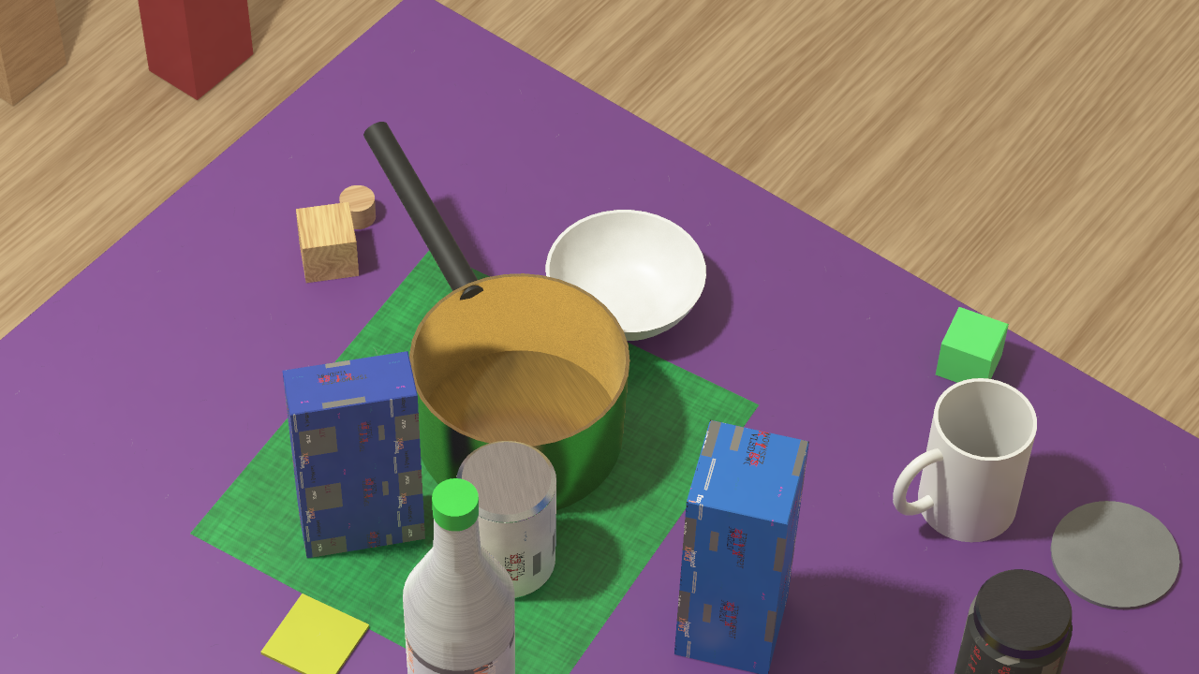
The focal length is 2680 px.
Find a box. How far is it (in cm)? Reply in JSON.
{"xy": [356, 453], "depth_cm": 197.1}
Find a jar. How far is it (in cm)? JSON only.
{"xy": [1016, 626], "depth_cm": 190.6}
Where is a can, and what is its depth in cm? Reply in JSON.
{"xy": [515, 509], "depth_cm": 196.1}
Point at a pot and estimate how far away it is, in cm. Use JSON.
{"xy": [510, 358], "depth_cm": 218.4}
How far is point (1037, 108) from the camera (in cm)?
352.8
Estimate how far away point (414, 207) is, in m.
2.146
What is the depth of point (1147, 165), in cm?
346.9
